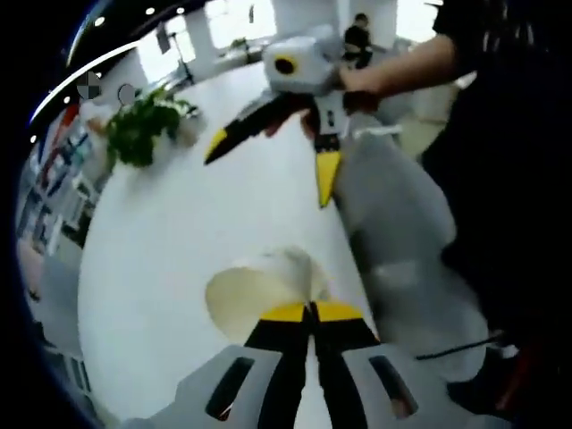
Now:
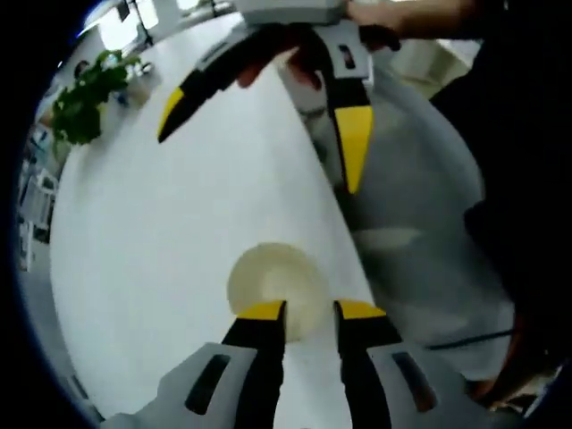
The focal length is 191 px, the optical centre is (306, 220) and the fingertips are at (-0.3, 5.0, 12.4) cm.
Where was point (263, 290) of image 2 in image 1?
[282, 297]
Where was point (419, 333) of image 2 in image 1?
[411, 346]
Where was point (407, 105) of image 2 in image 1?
[393, 157]
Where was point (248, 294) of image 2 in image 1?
[268, 301]
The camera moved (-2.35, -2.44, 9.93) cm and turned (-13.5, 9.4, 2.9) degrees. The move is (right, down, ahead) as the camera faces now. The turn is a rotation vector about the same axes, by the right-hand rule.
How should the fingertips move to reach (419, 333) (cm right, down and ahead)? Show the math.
Same point in image 1: (411, 346)
Lens distortion: large, but it has little effect on this depth
With the camera's turn undone = (411, 346) rotated by (13.5, -9.4, -2.9) degrees = (369, 280)
Shift in y = 280 - 333 = -53 px
Pixels from centre = 280 - 220 = 60 px
Depth = (focal length × move down - pixels from centre × move ahead) / shift = (191 × (-2.44) - 60 × 9.93) / (-53) = (-466.04 - 595.8) / (-53) = -1061.84 / (-53) = 20.0 cm
Right of the camera ≈ 16.1 cm
Down from the camera ≈ 16.2 cm
Offset = (right, down, depth) - fingertips = (16.1, 16.2, 20.0) - (-0.3, 5.0, 12.4) = (16.4, 11.2, 7.6) cm
Between the fingers? no
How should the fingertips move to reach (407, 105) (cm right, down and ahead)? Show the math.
Same point in image 1: (393, 157)
Lens distortion: too large to triangulate
Depth ≈ 17.4 cm
Right of the camera ≈ 12.0 cm
Down from the camera ≈ -13.8 cm
Offset = (right, down, depth) - fingertips = (12.0, -13.8, 17.4) - (-0.3, 5.0, 12.4) = (12.3, -18.8, 5.0) cm
Between the fingers? no
